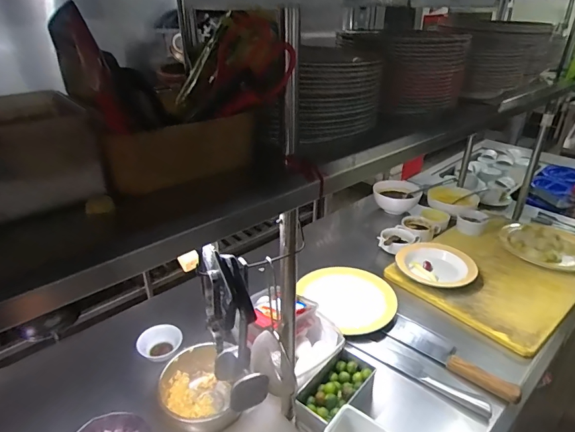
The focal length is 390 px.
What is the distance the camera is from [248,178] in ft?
1.595

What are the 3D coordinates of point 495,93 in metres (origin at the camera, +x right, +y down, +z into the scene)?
(0.452, -0.268, 0.854)

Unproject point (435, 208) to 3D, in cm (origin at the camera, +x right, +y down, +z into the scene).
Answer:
(49.3, -2.5, 130.5)

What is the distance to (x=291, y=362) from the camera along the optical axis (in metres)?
0.637

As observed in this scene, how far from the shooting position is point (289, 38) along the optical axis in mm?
424

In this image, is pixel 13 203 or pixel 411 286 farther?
pixel 411 286

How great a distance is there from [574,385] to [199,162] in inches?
84.02

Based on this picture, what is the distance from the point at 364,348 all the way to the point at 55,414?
604 millimetres

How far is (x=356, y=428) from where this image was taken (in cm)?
66.8

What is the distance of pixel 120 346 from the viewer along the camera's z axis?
78.7 cm

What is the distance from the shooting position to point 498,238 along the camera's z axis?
1.194 m

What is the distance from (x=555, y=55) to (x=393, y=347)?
1008 millimetres

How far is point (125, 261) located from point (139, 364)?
0.526 meters

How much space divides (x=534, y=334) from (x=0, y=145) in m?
1.005

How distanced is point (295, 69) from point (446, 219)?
99.1 centimetres

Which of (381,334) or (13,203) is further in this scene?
(381,334)

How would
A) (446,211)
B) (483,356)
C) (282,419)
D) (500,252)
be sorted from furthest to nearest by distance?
(446,211) → (500,252) → (483,356) → (282,419)

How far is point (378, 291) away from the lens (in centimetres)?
92.8

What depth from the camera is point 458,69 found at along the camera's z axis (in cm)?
70.4

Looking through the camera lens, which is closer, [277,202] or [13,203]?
[13,203]

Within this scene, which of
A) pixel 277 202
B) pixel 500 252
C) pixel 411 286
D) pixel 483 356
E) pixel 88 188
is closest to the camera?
pixel 88 188

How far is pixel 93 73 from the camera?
0.344 m

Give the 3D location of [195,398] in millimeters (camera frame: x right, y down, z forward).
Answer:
(-173, 343, 737)
